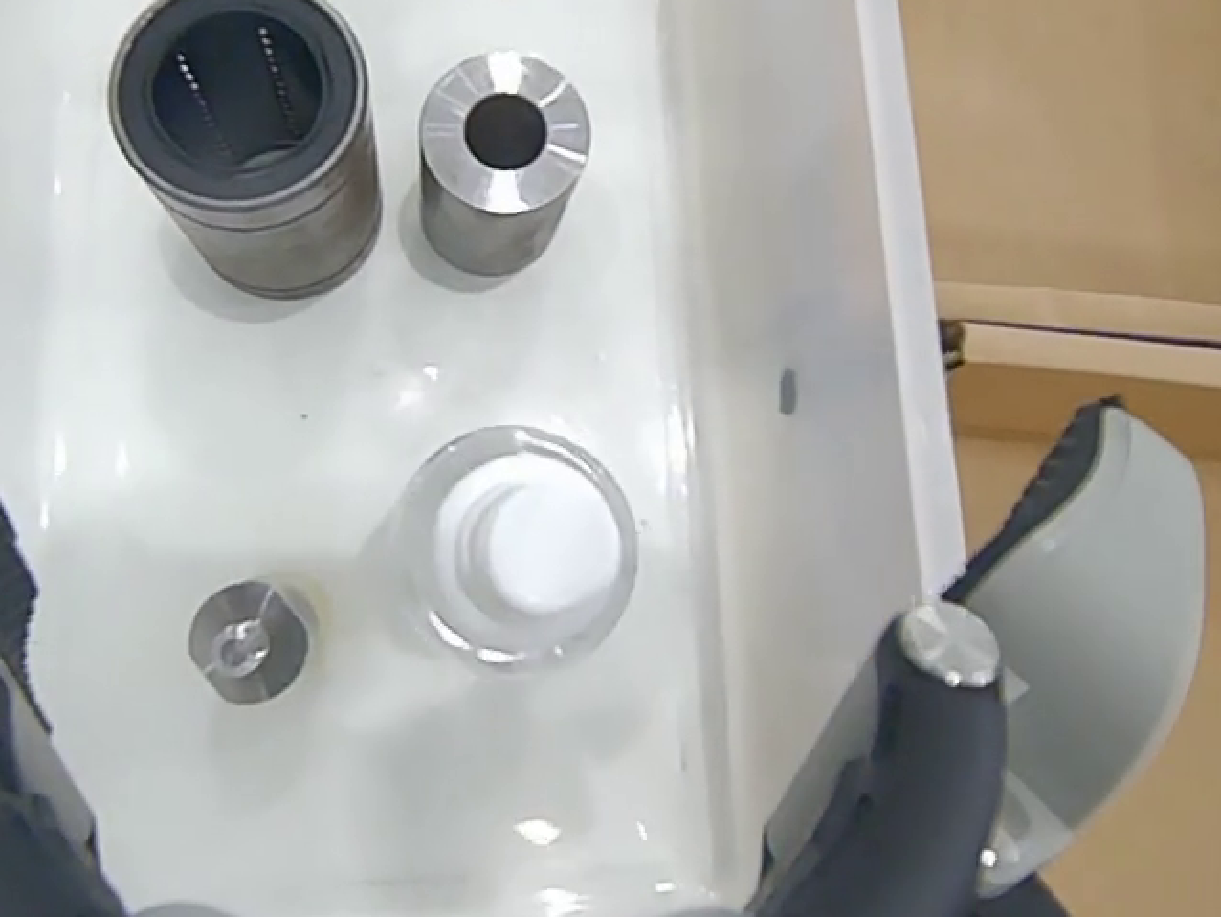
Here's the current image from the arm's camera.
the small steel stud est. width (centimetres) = 2.4
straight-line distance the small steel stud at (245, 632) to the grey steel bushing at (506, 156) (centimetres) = 12.0
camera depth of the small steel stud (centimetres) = 18.6
